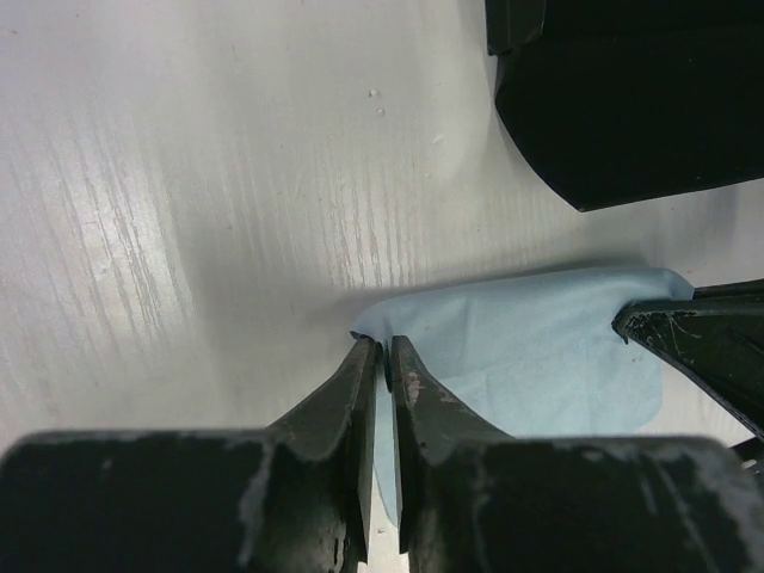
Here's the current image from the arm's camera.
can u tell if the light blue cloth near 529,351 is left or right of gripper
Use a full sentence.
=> Relative to my fingers, the light blue cloth near 529,351 is on my right.
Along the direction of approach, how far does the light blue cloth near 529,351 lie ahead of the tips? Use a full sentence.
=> Ignoring sideways offset, the light blue cloth near 529,351 is ahead of the fingertips along the tool axis by 1.5 cm.
